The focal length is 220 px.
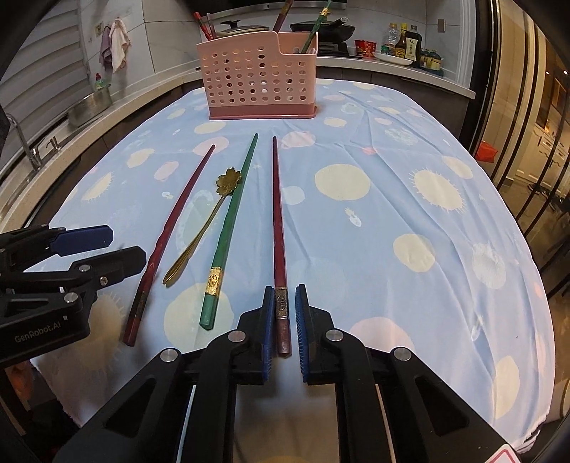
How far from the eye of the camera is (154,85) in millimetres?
654

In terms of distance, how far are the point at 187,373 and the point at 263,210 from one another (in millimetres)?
134

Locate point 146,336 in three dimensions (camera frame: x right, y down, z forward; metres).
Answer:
(-0.089, 0.061, 0.111)

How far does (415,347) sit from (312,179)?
0.160 meters

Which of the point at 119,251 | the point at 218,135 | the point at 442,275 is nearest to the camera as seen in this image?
the point at 119,251

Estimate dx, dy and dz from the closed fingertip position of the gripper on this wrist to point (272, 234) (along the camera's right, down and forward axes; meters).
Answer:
(-0.011, -0.040, 0.029)

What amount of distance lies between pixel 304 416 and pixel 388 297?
0.084 m

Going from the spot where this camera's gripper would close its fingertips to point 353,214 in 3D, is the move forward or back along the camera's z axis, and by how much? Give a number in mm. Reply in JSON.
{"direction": "forward", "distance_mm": 38}

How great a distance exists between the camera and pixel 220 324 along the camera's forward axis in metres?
0.117

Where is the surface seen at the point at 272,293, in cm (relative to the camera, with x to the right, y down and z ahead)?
(-0.7, 2.8, 11.4)

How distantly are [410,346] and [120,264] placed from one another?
0.173 meters

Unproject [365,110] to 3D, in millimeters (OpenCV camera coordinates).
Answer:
(140, -228, 327)

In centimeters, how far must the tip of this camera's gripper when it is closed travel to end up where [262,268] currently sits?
2.7

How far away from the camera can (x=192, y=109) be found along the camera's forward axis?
39.0 cm

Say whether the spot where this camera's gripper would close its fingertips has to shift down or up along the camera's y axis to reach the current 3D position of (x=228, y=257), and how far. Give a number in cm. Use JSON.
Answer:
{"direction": "up", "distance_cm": 2.4}

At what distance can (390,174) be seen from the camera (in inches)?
7.89

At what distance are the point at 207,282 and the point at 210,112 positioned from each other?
1.070ft

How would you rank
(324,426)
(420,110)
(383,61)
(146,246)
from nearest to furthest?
(324,426)
(146,246)
(420,110)
(383,61)

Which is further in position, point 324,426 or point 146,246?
point 146,246

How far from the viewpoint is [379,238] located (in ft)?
0.494

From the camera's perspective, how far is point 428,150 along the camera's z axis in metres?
0.239

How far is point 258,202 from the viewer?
18.1 cm

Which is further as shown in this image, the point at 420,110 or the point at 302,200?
the point at 420,110

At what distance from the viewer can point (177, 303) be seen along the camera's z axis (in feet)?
0.413

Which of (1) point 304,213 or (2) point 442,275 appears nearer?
(2) point 442,275

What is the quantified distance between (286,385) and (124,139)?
1.722 ft

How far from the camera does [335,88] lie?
43.1 cm
